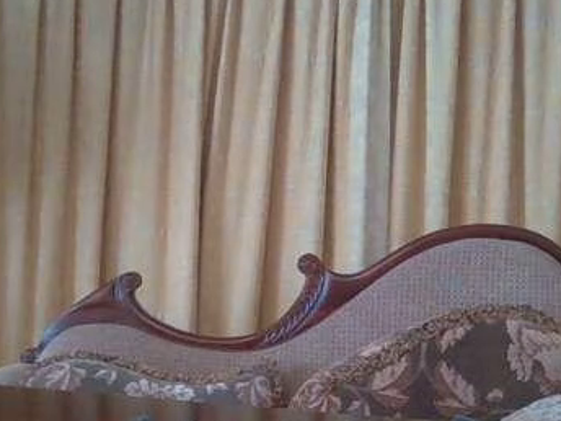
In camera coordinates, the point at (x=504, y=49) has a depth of 241 cm.
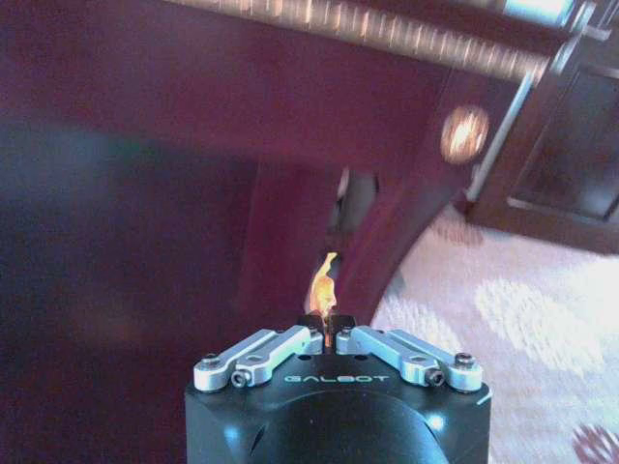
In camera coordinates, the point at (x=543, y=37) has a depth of 30 cm.
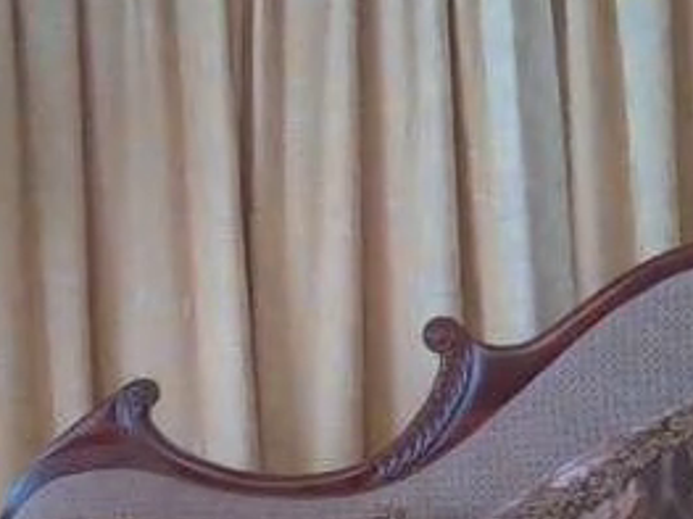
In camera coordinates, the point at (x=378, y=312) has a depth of 233 cm.
